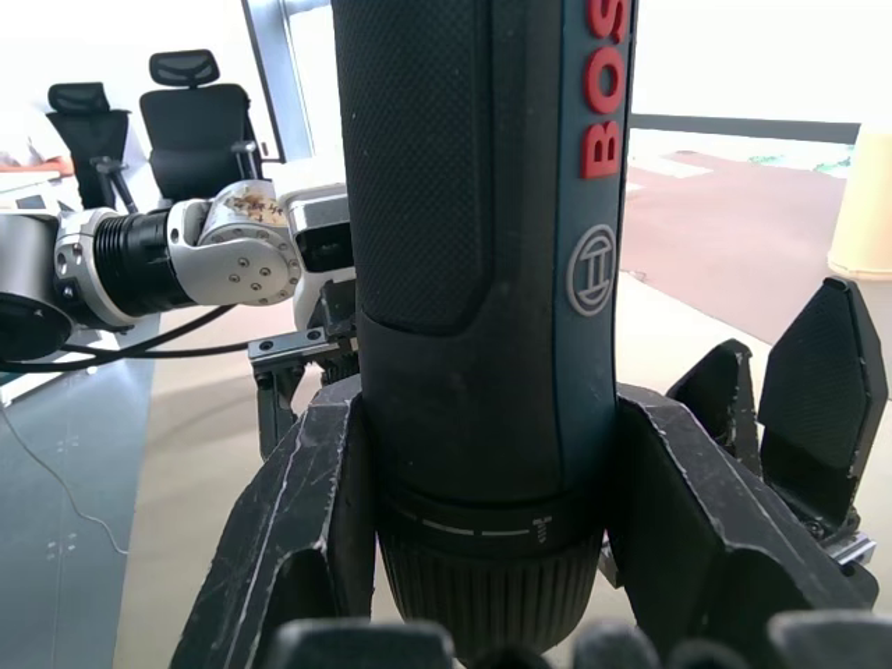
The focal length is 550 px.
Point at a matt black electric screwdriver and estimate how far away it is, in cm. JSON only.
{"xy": [484, 108], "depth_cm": 5.7}
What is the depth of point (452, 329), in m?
0.07
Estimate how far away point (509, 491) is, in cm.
7.3
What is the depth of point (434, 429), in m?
0.07
